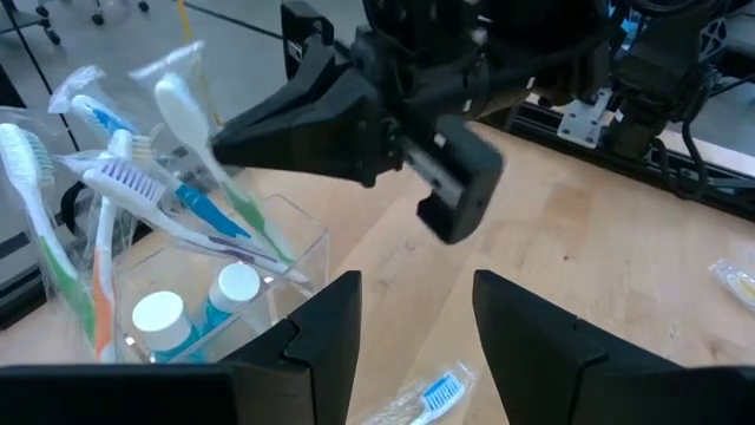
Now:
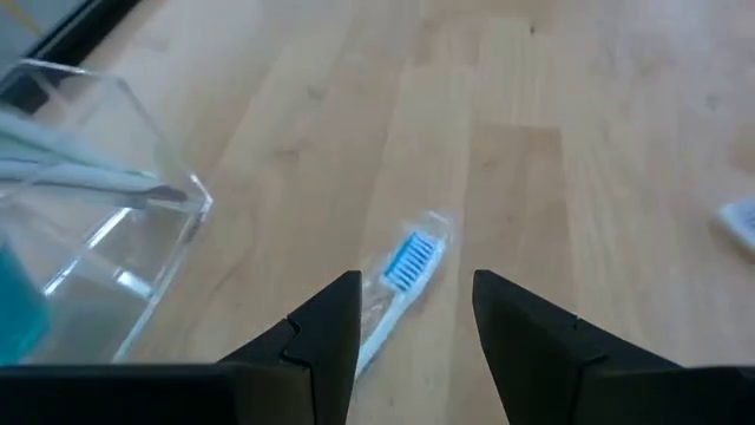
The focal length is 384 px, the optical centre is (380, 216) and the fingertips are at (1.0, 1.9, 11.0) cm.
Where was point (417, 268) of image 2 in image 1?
[444, 399]
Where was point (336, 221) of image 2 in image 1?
[402, 344]
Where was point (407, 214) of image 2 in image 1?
[447, 359]
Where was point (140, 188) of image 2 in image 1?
[298, 280]
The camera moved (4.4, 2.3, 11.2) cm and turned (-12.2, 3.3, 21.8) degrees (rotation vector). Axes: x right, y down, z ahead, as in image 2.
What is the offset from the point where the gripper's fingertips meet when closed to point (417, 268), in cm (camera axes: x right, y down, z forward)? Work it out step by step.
Same point in image 1: (444, 399)
Lens distortion: small
Without the rotation = (444, 399) rotated by (12.2, -3.3, -21.8) degrees = (462, 278)
Shift in x = 462 - 417 = 45 px
Pixels from centre = 462 - 380 = 82 px
Depth = (focal length · move right - pixels from centre · move ahead) / shift = (384 · 4.4 - 82 · 11.2) / 45 = (1689.6 - 918.4) / 45 = 771.2 / 45 = 17.1 cm
Right of the camera = (x - centre x) · depth / focal length = (417 - 380) · 17.1 / 384 = 1.6 cm
Down from the camera = (y - centre y) · depth / focal length = (268 - 216) · 17.1 / 384 = 2.3 cm
From the fingertips = (right, down, depth) - fingertips = (1.6, 2.3, 17.1) - (1.0, 1.9, 11.0) = (0.6, 0.4, 6.1) cm
Is that point where the fingertips would close? no
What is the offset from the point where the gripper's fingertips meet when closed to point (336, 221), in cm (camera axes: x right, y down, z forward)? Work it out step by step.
Same point in image 1: (402, 344)
Lens distortion: small
Without the rotation = (402, 344) rotated by (12.2, -3.3, -21.8) degrees = (409, 247)
Shift in x = 409 - 336 = 73 px
Pixels from centre = 409 - 380 = 29 px
Depth = (focal length · move right - pixels from centre · move ahead) / shift = (384 · 4.4 - 29 · 11.2) / 73 = (1689.6 - 324.8) / 73 = 1364.8 / 73 = 18.7 cm
Right of the camera = (x - centre x) · depth / focal length = (336 - 380) · 18.7 / 384 = -2.1 cm
Down from the camera = (y - centre y) · depth / focal length = (221 - 216) · 18.7 / 384 = 0.2 cm
From the fingertips = (right, down, depth) - fingertips = (-2.1, 0.2, 18.7) - (1.0, 1.9, 11.0) = (-3.1, -1.7, 7.7) cm
Is that point where the fingertips would close? no
